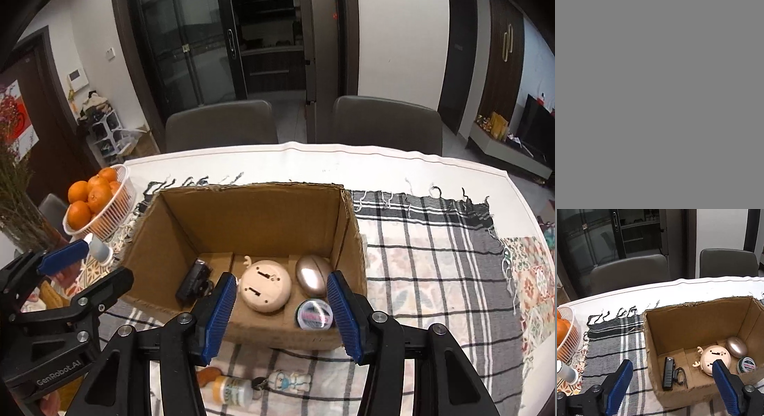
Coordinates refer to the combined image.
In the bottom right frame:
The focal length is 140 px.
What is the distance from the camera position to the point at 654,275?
1.937 feet

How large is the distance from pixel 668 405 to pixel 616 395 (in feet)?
0.490

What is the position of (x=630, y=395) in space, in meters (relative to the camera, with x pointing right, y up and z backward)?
(-0.071, -0.186, -0.264)

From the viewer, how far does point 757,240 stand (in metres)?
2.024

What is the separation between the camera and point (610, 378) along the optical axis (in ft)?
0.277

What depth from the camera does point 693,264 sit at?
139.8cm

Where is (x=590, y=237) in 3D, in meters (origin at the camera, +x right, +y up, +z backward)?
(-0.755, 0.801, -1.160)

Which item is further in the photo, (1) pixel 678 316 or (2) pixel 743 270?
(2) pixel 743 270

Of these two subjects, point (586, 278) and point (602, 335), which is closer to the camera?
point (602, 335)

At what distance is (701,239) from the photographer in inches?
47.49

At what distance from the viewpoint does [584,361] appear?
34.0 centimetres

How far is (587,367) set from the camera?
0.324 m

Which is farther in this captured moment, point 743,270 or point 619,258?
point 619,258

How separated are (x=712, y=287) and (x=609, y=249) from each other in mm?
1232

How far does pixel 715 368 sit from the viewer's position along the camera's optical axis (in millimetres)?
99

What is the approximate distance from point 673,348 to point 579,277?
163.3 cm

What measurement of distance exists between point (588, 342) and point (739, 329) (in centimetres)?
45.0
